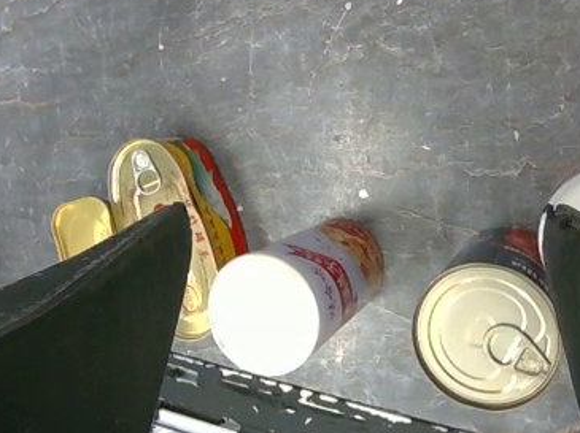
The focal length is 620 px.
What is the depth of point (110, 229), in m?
0.441
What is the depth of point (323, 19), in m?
0.434
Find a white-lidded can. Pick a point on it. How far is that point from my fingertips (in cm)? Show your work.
Where the fingertips would meet: at (364, 225), depth ~ 14.9 cm
White-lidded can: at (282, 297), depth ~ 32.1 cm
Ahead = object depth - fingertip depth = 32.1 - 14.9 = 17.2 cm
Right of the fingertips ~ -4.4 cm
Down from the fingertips ~ 5.6 cm
Straight-line distance = sqrt(ahead**2 + right**2 + down**2) = sqrt(17.2**2 + (-4.4)**2 + 5.6**2) = 18.6 cm
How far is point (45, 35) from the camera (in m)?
0.511
